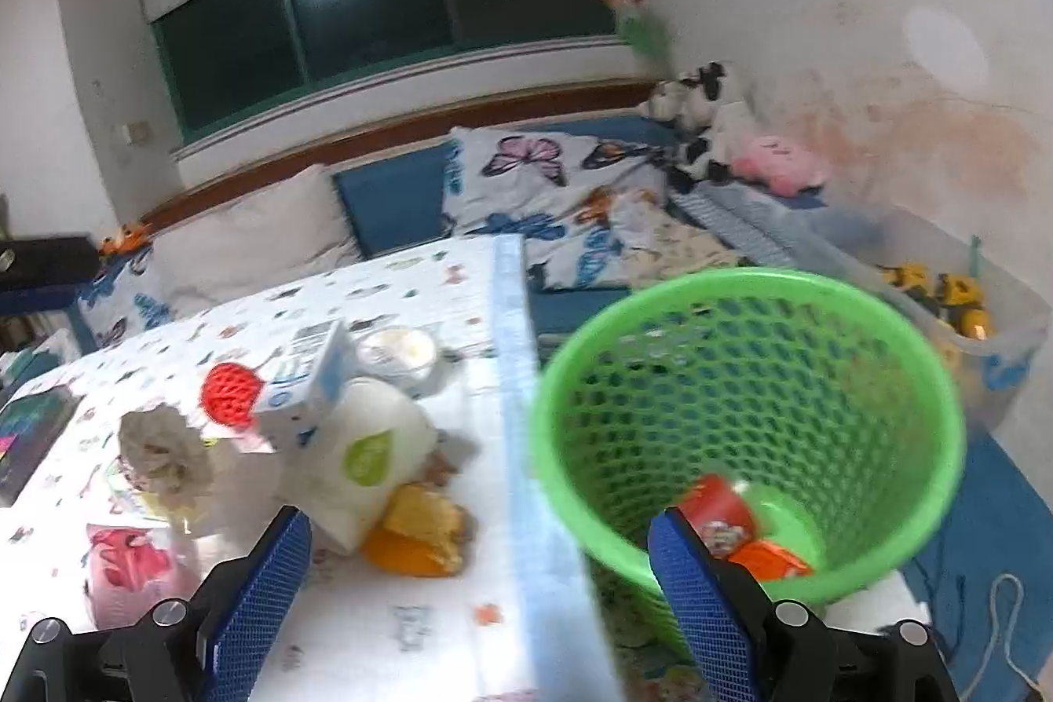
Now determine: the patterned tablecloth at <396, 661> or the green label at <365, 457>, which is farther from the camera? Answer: Looks like the green label.
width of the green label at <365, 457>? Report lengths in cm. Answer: My estimate is 2.6 cm.
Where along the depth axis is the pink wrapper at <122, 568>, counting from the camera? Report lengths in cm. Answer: 22.0 cm from the camera.
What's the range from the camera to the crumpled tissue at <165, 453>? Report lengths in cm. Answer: It's 23.1 cm away.
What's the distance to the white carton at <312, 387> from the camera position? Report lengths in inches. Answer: Depth: 11.4 in.
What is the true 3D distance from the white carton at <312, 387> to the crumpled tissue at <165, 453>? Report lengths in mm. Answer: I get 102 mm.
